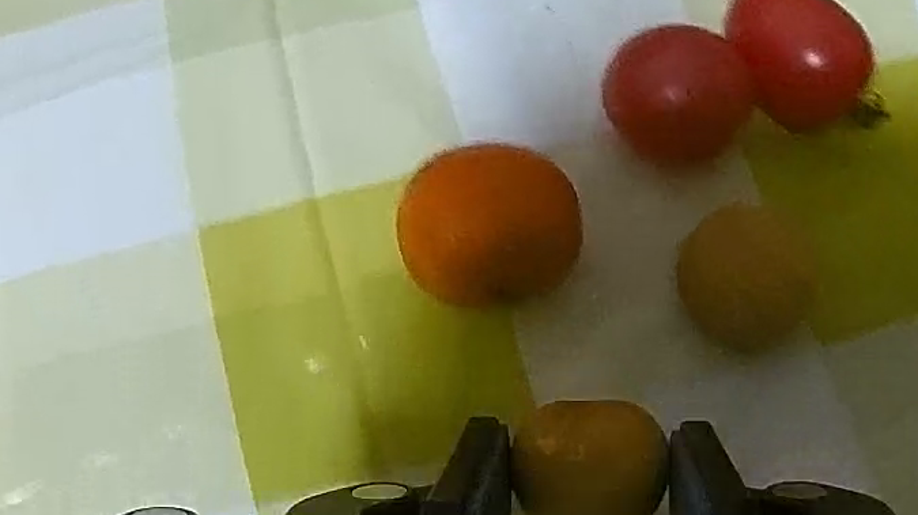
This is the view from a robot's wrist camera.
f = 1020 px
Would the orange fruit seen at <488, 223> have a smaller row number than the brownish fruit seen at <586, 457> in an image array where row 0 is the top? yes
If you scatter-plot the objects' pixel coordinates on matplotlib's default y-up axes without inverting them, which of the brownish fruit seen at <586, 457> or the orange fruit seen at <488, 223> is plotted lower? the orange fruit
